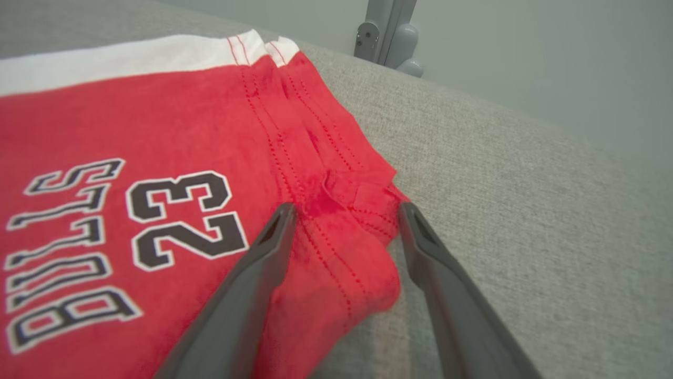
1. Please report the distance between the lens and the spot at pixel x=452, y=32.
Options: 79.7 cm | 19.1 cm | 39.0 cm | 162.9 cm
39.0 cm
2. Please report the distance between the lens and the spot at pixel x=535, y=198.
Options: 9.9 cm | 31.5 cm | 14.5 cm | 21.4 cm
14.5 cm
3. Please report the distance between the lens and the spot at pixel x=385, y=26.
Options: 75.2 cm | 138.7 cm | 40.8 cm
40.8 cm
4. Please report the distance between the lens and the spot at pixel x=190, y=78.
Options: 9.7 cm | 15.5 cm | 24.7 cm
15.5 cm
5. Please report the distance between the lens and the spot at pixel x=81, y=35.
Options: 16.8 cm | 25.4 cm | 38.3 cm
16.8 cm
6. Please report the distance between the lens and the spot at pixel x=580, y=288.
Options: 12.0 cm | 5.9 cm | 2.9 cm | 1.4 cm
12.0 cm
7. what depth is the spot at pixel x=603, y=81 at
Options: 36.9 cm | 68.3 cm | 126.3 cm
36.9 cm
